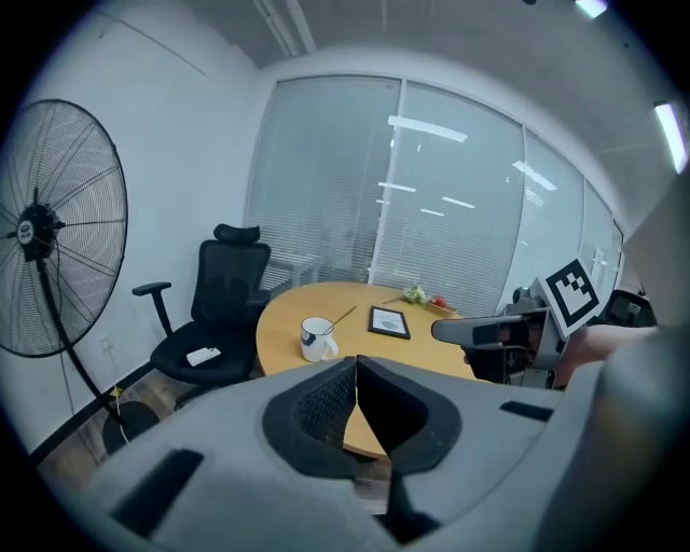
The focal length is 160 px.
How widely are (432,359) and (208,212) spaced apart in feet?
4.913

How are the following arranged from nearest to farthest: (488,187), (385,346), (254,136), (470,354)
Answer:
1. (470,354)
2. (385,346)
3. (488,187)
4. (254,136)

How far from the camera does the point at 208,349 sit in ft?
1.836

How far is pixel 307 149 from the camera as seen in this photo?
0.961 m

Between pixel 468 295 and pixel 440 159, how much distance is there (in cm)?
98.6

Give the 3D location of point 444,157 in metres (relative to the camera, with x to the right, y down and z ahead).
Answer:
(0.645, -0.799, 0.861)

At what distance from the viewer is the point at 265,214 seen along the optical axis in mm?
1101

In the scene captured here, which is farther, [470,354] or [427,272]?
[427,272]

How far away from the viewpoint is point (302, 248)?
44.58 inches

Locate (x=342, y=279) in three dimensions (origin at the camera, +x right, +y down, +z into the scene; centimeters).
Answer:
(-4.6, 2.5, 115.0)

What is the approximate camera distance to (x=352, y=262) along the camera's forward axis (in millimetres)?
1111

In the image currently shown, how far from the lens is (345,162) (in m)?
0.961

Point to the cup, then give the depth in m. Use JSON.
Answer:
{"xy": [316, 337], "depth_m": 0.338}

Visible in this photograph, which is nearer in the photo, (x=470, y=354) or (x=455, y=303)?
(x=470, y=354)

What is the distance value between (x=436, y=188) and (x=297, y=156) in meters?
0.982

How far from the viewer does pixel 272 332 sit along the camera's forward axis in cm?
44.0

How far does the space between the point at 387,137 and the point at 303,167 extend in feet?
2.010

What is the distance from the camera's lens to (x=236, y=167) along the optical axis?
942mm
